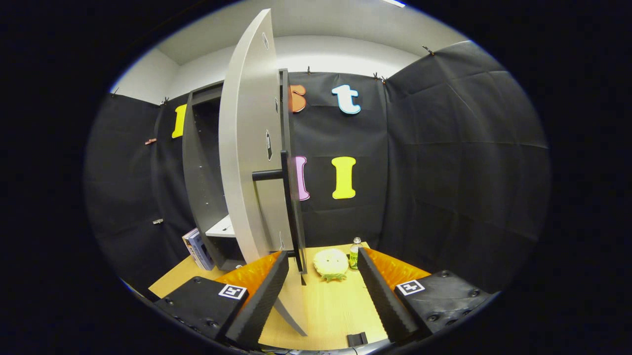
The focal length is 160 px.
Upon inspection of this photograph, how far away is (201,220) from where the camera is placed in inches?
18.38

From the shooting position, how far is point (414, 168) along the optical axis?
839mm

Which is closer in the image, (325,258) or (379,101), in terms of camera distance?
(325,258)

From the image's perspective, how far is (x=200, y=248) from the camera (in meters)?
0.575

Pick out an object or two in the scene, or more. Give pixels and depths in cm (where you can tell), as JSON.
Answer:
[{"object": "pale shelf", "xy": [222, 228], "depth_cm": 53.4}, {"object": "dark bar handle", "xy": [267, 174]}, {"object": "wooden table", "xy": [331, 310]}, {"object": "cabinet", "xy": [202, 162], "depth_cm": 51.8}, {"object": "small bottle", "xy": [355, 254]}]

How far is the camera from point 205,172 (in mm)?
534

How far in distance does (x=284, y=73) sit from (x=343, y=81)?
0.734 m

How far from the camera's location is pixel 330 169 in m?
1.018

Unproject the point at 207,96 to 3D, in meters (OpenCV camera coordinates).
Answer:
(-0.426, -0.381, 0.416)

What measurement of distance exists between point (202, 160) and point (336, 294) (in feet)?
2.653

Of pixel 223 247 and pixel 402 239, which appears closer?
pixel 223 247

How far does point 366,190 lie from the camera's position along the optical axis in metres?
1.063

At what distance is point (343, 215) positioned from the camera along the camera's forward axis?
1.077 meters

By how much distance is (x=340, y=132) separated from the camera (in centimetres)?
98.7

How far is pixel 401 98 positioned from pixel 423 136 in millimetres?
345

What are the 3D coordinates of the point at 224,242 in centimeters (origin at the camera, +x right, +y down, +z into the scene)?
(-42.9, 30.4, 59.9)

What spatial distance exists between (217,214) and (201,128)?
1.380 feet
